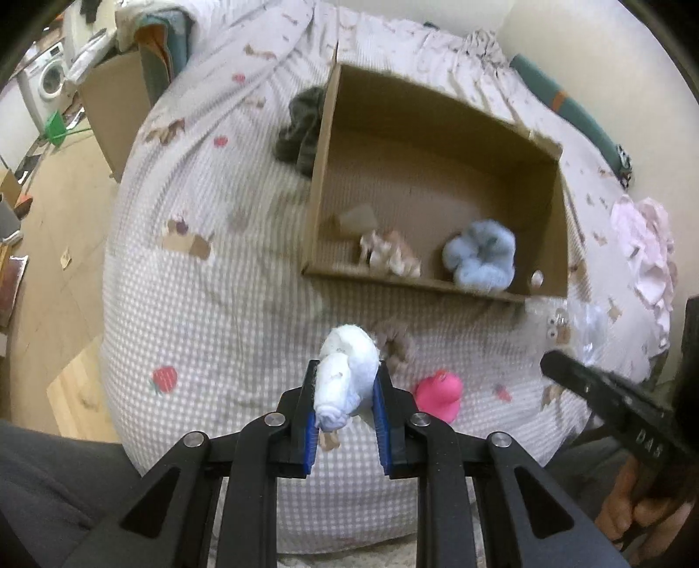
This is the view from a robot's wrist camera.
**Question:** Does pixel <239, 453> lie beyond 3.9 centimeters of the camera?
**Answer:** yes

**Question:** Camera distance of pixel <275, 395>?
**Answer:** It's 20.5 centimeters away.

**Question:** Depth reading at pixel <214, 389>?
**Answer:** The camera is 19.6 centimeters from pixel <214, 389>.

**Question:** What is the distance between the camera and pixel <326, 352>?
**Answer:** It's roughly 11.2 centimeters from the lens.

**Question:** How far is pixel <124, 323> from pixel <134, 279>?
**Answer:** ~4.5 centimeters

